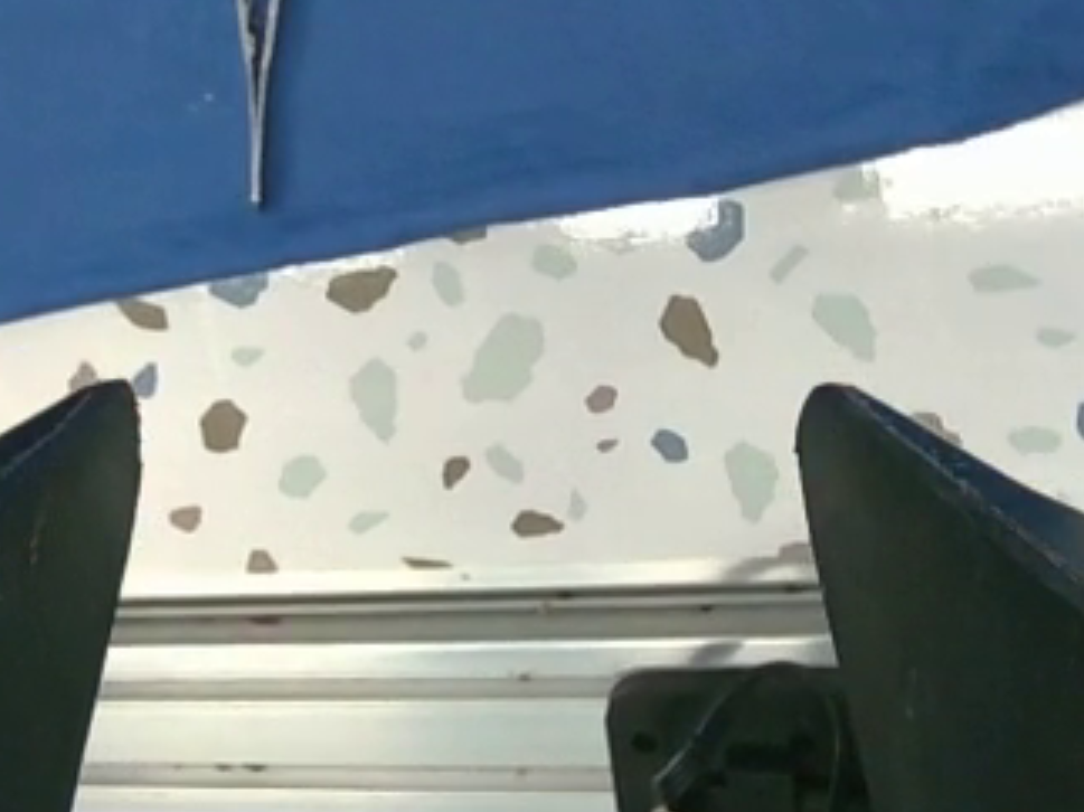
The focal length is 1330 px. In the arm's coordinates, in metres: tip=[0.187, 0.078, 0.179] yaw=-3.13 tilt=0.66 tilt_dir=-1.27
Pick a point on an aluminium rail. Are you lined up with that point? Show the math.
Aluminium rail: at (387, 609)
Where the gripper would land if it went straight down: (624, 176)
Error right in the image: about -0.064 m
Error up in the image: about -0.126 m
Image right, in the arm's axes = (cos(yaw), sin(yaw)) = (cos(-3.13), sin(-3.13)) = (-1.000, -0.012)
Image up, in the arm's axes = (-sin(yaw), cos(yaw)) = (0.012, -1.000)
Move = error right * image right + error up * image up = -0.064 * (-1.000, -0.012) + (-0.126) * (0.012, -1.000) = (0.062, 0.127) m
Target = tip + move = (0.187, 0.078) + (0.062, 0.127) = (0.249, 0.205) m
Length of the move = sqrt(0.062^2 + 0.127^2) = 0.141 m
Lined up (within 0.02 m)? 0.141 >= 0.02, so no
